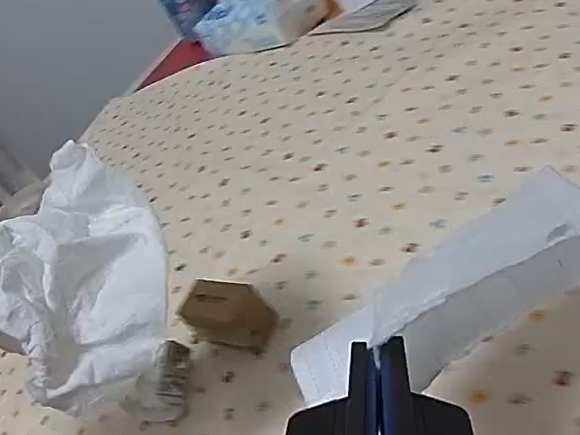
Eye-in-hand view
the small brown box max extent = 5.4 cm
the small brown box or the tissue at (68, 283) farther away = The small brown box
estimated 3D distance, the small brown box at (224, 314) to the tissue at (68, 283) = 11.2 cm
